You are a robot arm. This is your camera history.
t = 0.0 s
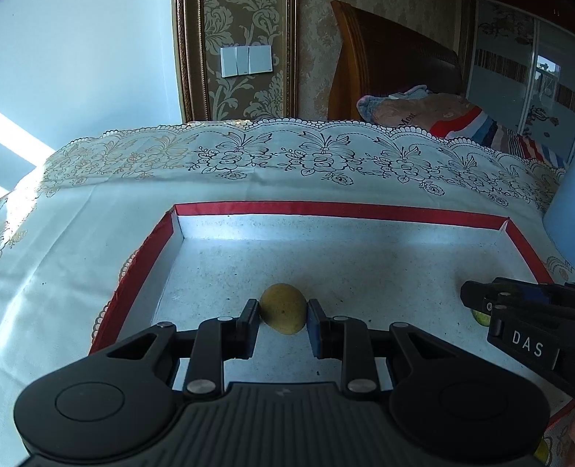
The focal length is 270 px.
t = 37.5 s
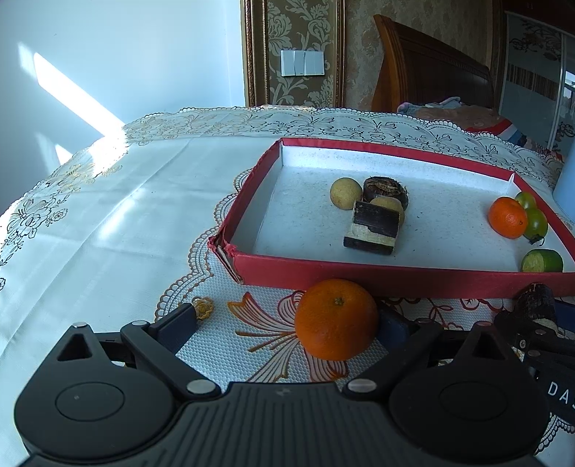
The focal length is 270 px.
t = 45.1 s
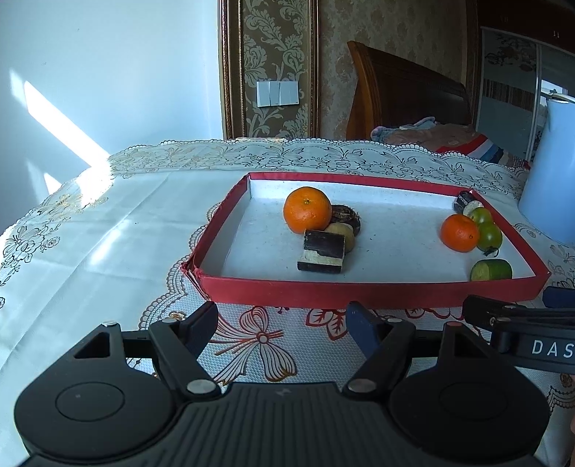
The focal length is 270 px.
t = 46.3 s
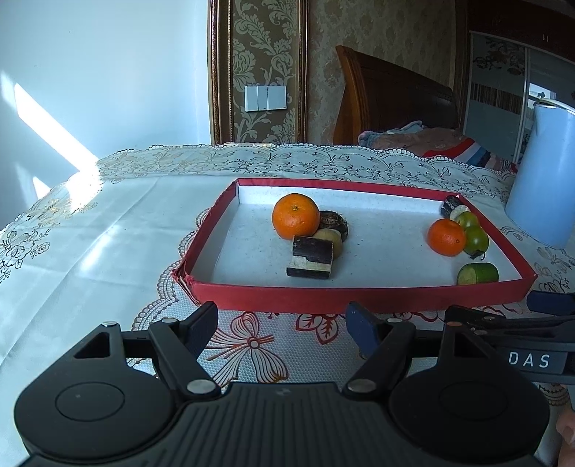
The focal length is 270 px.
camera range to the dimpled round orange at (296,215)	24 centimetres
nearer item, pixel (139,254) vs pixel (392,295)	pixel (392,295)
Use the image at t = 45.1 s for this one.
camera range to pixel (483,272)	19 centimetres
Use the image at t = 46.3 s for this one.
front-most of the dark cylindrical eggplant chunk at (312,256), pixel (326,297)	pixel (326,297)
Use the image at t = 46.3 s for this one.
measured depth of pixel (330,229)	27 centimetres
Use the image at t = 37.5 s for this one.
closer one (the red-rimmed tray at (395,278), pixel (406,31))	the red-rimmed tray at (395,278)
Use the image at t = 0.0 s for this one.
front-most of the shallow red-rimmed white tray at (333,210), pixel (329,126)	the shallow red-rimmed white tray at (333,210)
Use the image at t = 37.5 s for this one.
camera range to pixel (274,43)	70 centimetres
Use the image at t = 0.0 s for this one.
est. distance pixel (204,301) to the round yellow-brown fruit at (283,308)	7 centimetres
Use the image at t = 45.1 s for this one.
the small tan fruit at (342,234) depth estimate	22 centimetres
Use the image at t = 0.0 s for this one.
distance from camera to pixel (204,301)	18 centimetres
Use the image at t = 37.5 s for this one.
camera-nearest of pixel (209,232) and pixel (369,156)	pixel (209,232)
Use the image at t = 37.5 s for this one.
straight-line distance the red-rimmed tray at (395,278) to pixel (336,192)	11 centimetres
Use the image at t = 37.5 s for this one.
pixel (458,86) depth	132 centimetres
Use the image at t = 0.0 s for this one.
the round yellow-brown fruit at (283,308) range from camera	14 centimetres
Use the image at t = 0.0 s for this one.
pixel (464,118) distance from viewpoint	113 centimetres
